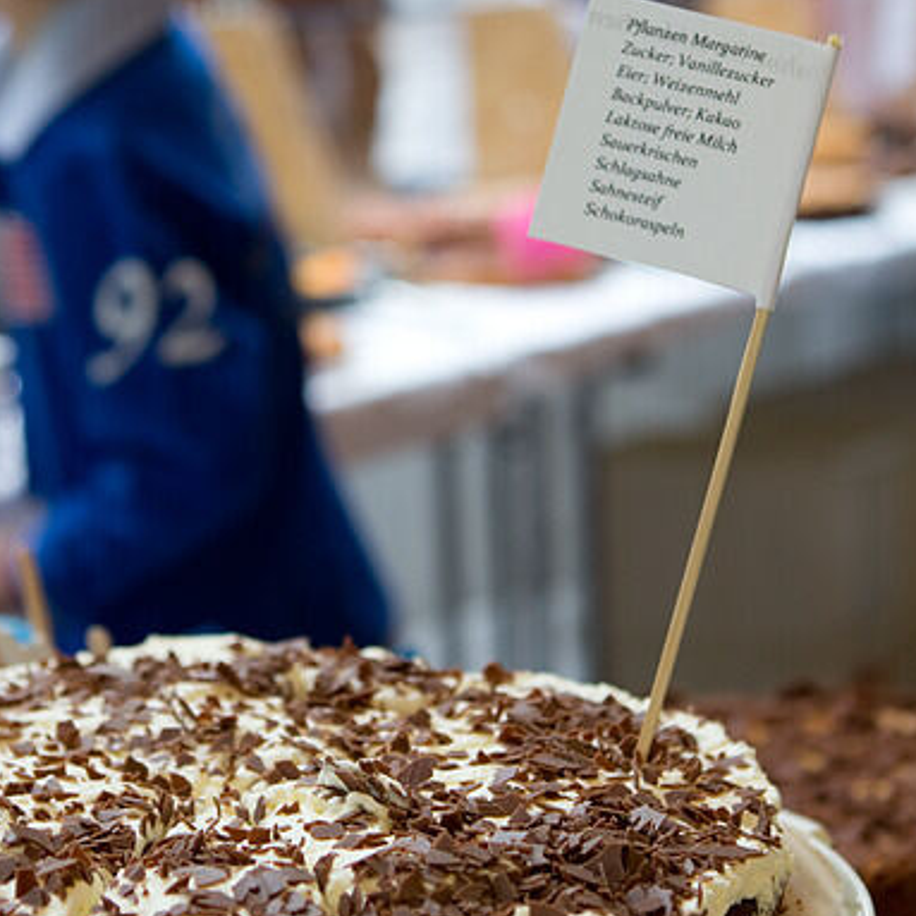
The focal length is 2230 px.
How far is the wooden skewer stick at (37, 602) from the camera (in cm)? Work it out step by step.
Edges: (23, 549), (52, 655)
True size ≈ 6.3 cm
Size in pixels = sqrt((52 - 23)^2 + (655 - 549)^2) = 110 px
Depth = focal length * true size / size in pixels = 2230 * 6.3 / 110 = 127.7 cm
